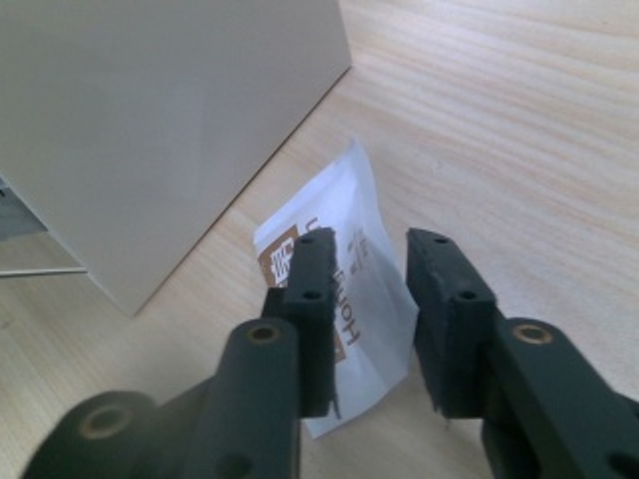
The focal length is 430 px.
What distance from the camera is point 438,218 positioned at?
133 millimetres

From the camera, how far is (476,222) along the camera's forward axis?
0.423 feet

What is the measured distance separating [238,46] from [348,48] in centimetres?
5.5

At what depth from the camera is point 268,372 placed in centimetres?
6.2

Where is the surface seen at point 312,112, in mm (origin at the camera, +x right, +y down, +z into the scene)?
(-3, -49, 167)

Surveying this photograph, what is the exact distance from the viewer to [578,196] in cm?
12.4

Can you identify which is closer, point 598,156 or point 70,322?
point 598,156

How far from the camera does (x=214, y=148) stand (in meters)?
0.138

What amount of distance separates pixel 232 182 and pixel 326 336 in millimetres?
89

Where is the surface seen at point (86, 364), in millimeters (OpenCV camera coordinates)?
(-76, 41, 143)

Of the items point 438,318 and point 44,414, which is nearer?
point 438,318

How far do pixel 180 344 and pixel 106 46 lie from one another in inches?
3.38

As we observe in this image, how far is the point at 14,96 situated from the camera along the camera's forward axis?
9.0cm

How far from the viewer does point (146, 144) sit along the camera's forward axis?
0.119m

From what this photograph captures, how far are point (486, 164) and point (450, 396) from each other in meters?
0.085

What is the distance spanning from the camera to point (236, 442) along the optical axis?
5.1 centimetres

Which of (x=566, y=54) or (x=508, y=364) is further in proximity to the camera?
(x=566, y=54)
